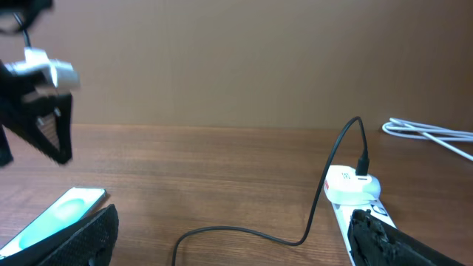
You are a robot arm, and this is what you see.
**Question:** How far do I shift left or right to line up with the phone seen at x=79, y=199, in cm? No need to be exact.
**Answer:** My estimate is 25 cm to the left.

**Question:** How far past the fingertips, in the pointing direction, is the phone seen at x=79, y=199, in cm? No need to be exact.
**Answer:** Something like 22 cm.

